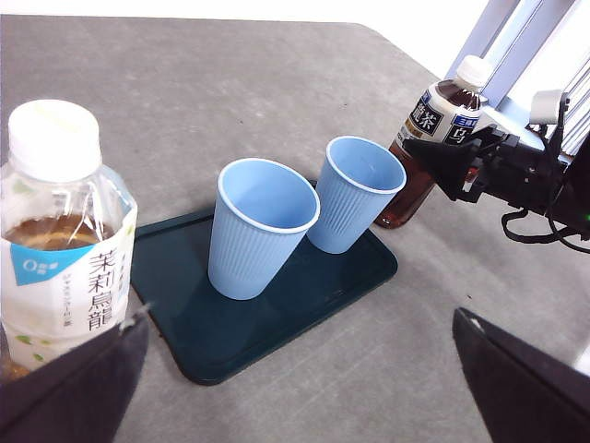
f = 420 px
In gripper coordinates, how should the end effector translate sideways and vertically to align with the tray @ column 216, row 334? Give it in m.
0.073 to the left, then 0.139 down
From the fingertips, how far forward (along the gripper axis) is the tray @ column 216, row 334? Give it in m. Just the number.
0.190
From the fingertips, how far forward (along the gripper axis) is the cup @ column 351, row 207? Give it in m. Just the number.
0.277
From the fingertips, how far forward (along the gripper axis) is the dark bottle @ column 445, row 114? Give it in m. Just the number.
0.322
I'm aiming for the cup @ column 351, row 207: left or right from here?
right
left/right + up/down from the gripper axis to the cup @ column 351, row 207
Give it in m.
0.046 to the right, then 0.056 down
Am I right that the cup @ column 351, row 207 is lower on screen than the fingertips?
no
